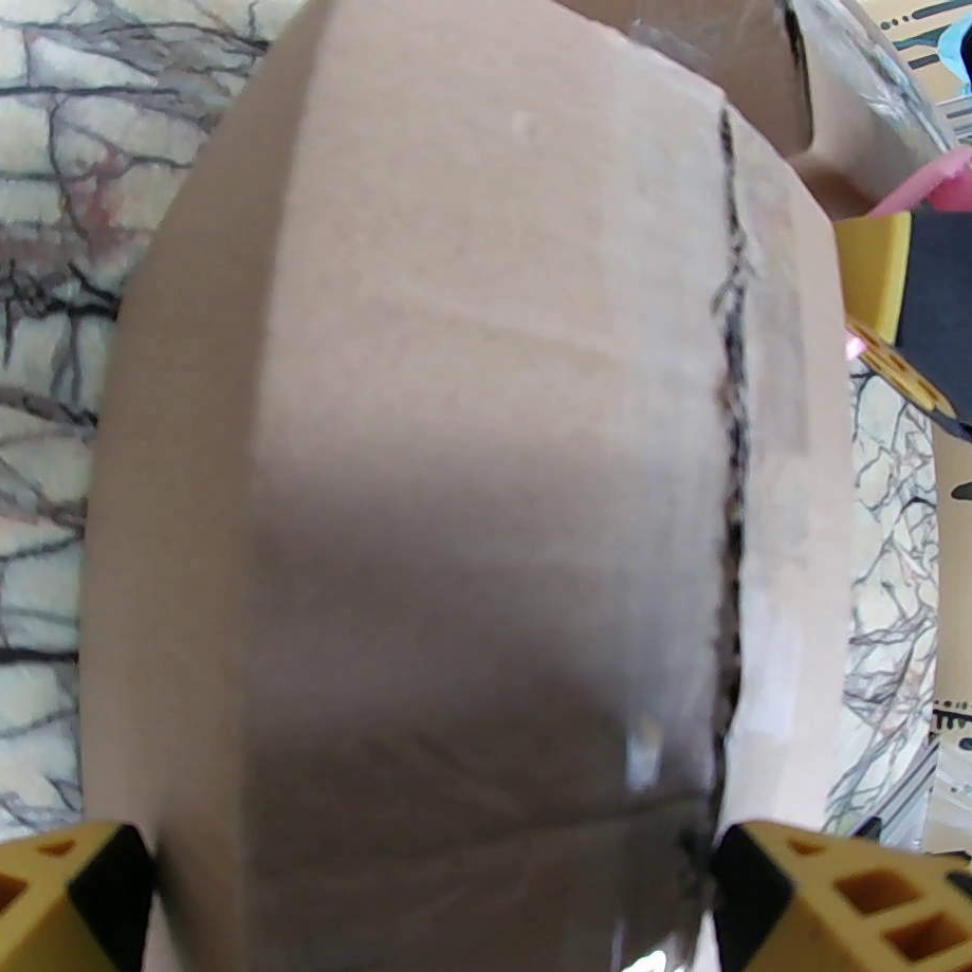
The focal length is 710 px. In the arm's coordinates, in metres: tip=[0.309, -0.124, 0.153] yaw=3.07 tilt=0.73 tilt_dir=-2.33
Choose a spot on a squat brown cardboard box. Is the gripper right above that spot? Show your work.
Squat brown cardboard box: pixel (407, 634)
Spot straight below the gripper: (396, 845)
Offset right in the picture ≈ -0.009 m
Offset up in the picture ≈ 0.033 m
Picture right, in the arm's axes = (cos(yaw), sin(yaw)) = (cos(3.07), sin(3.07)) = (-0.997, 0.072)
Picture up, in the arm's axes = (-sin(yaw), cos(yaw)) = (-0.072, -0.997)
Move = offset right * picture right + offset up * picture up = -0.009 * (-0.997, 0.072) + 0.033 * (-0.072, -0.997) = (0.007, -0.034) m
Goal = tip + move = (0.309, -0.124) + (0.007, -0.034) = (0.316, -0.158) m
Length of the move = sqrt(0.007^2 + (-0.034)^2) = 0.035 m
Lined up (within 0.02 m)? 0.035 >= 0.02, so no
